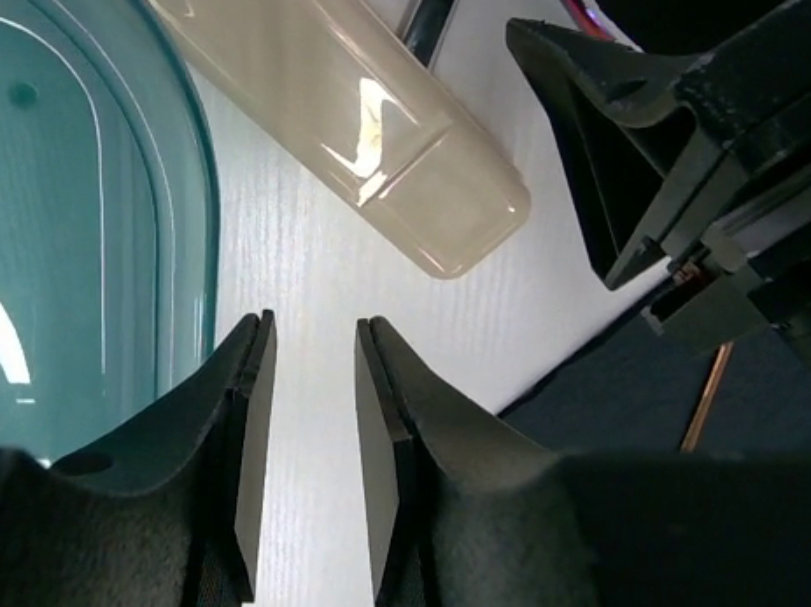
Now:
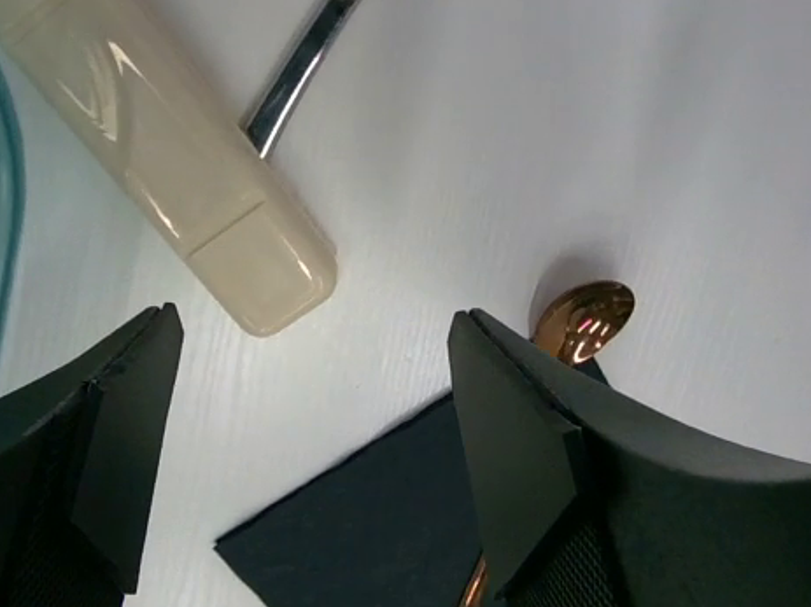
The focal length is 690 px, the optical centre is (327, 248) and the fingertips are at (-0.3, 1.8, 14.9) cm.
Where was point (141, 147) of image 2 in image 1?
[297, 79]
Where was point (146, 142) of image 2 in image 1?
[304, 76]
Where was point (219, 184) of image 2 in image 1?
[399, 113]
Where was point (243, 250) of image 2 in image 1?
[428, 188]
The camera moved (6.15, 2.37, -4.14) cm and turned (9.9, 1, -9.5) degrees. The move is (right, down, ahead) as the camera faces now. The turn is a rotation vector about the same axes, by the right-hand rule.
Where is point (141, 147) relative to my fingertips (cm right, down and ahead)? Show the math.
In image 1: (297, 79)
Lens distortion: small
Corrected for the turn = (297, 79) rotated by (-9.9, -1, 9.5) degrees = (304, 197)
Disparity in x = 304 - 141 = 163 px
Pixels from centre = 304 - 327 = -23 px
Depth = (focal length * move right - pixels from centre * move ahead) / disparity = (690 * 6.15 - (-23) * (-4.14)) / 163 = (4243.5 - 95.22) / 163 = 4148.28 / 163 = 25.4 cm
Right of the camera = (x - centre x) * depth / focal length = (141 - 327) * 25.4 / 690 = -6.8 cm
Down from the camera = (y - centre y) * depth / focal length = (147 - 248) * 25.4 / 690 = -3.7 cm
Offset = (right, down, depth) - fingertips = (-6.8, -3.7, 25.4) - (-0.3, 1.8, 14.9) = (-6.5, -5.5, 10.5) cm
Between the fingers? no
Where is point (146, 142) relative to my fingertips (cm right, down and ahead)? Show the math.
In image 1: (304, 76)
Lens distortion: small
Corrected for the turn = (304, 76) rotated by (-9.9, -1, 9.5) degrees = (311, 196)
Disparity in x = 311 - 146 = 165 px
Pixels from centre = 311 - 327 = -16 px
Depth = (focal length * move right - pixels from centre * move ahead) / disparity = (690 * 6.15 - (-16) * (-4.14)) / 165 = (4243.5 - 66.24) / 165 = 4177.26 / 165 = 25.3 cm
Right of the camera = (x - centre x) * depth / focal length = (146 - 327) * 25.3 / 690 = -6.6 cm
Down from the camera = (y - centre y) * depth / focal length = (142 - 248) * 25.3 / 690 = -3.9 cm
Offset = (right, down, depth) - fingertips = (-6.6, -3.9, 25.3) - (-0.3, 1.8, 14.9) = (-6.3, -5.7, 10.4) cm
Between the fingers? no
